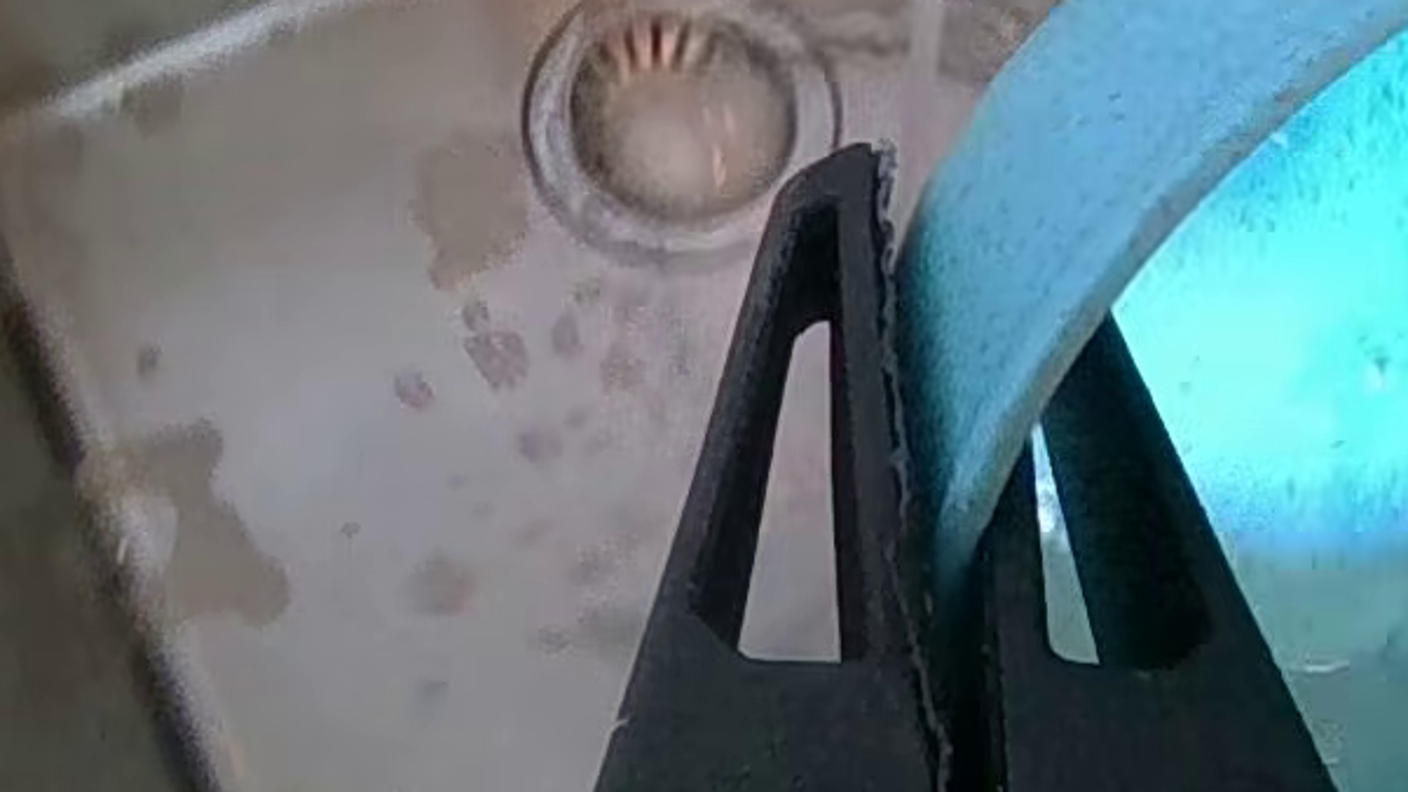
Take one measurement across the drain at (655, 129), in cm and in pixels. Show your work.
Real size ~ 11.7 cm
Opposite edges: (569, 227), (769, 1)
Size in the image = sqrt((769 - 569)**2 + (227 - 1)**2) = 302 px
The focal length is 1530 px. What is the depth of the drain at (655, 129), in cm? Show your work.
Depth = focal length * real size / size in the image = 1530 * 11.7 / 302 = 59.3 cm
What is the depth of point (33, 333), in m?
0.51
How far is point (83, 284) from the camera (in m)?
0.52
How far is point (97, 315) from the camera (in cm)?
52.0
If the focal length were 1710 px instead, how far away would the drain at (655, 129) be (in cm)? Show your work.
Depth = focal length * real size / size in the image = 1710 * 11.7 / 302 = 66.2 cm
